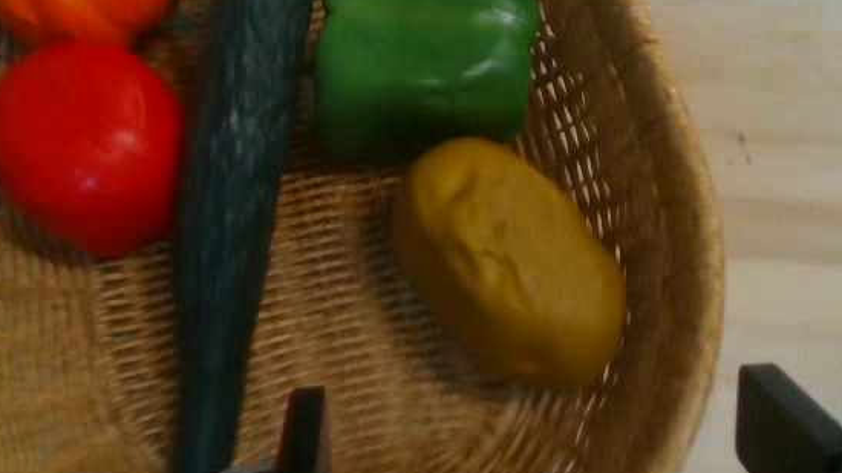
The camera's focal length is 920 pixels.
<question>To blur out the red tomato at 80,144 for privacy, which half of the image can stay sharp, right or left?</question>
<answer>right</answer>
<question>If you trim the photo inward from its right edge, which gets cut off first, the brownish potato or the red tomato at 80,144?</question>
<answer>the brownish potato</answer>
